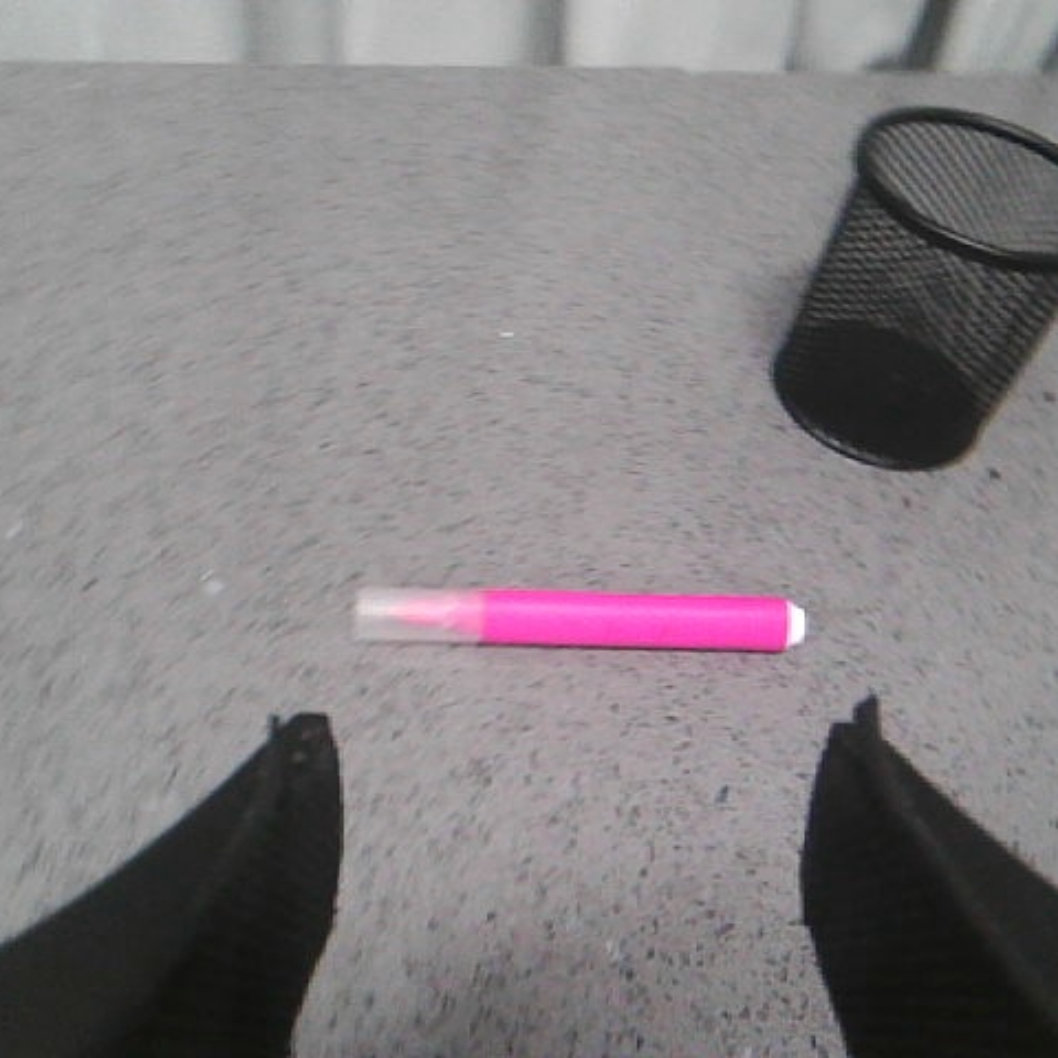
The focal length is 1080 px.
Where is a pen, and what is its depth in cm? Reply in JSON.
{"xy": [404, 616], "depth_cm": 30.5}
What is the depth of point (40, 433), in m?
0.34
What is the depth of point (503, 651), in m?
0.32
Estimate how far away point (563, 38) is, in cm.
55.9
